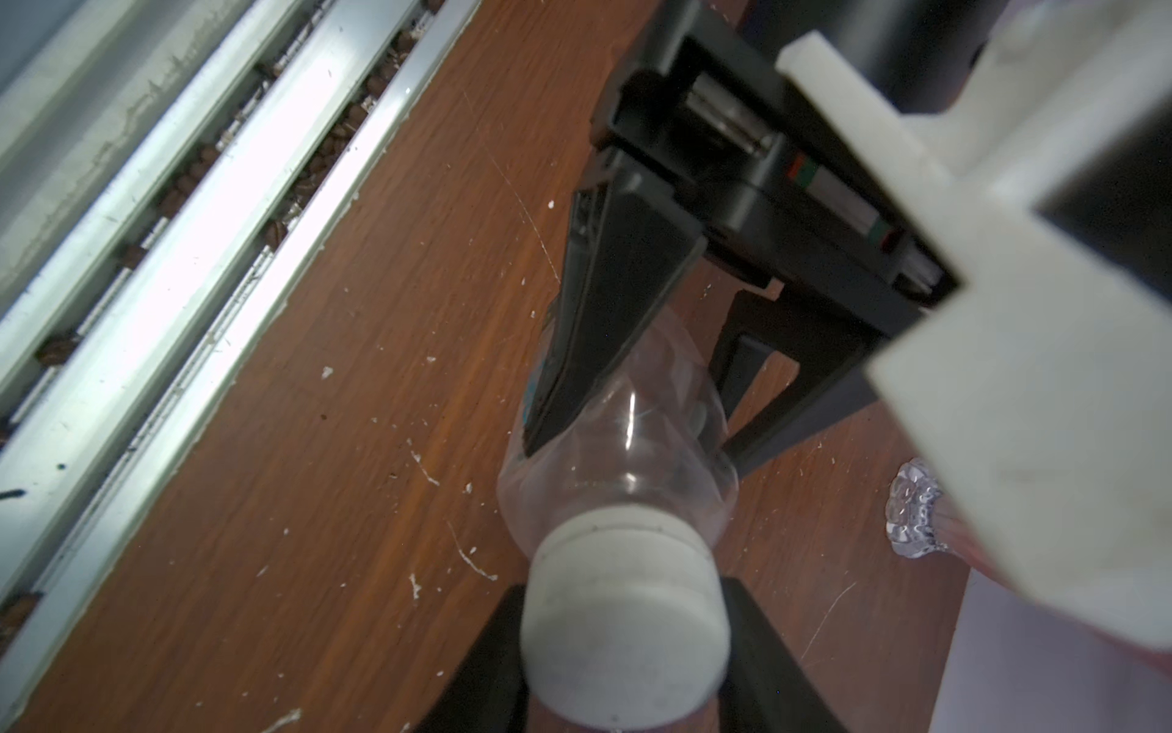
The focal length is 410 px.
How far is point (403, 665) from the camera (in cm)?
20.0
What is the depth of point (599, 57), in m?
0.242
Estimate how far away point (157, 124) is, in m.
0.151
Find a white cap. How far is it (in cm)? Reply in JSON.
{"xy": [624, 619], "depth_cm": 7.5}
